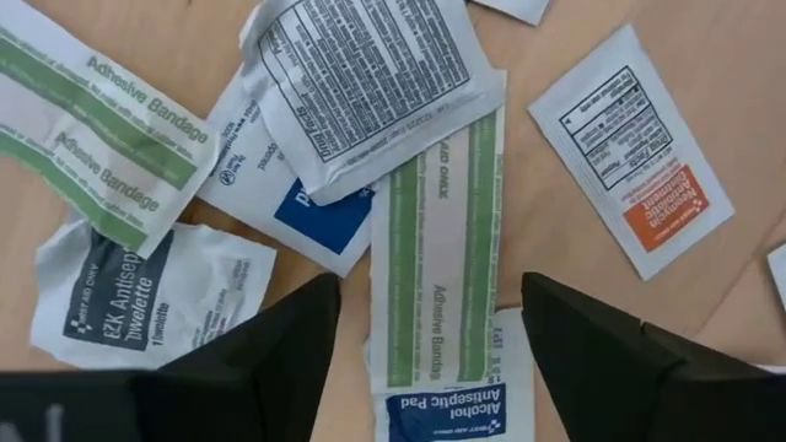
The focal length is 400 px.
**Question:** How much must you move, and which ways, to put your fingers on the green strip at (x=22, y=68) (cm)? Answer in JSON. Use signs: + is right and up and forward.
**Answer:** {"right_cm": -9.3, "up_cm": 5.8, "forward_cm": -0.2}

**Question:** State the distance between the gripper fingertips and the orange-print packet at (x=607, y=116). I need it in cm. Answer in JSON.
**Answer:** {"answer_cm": 6.5}

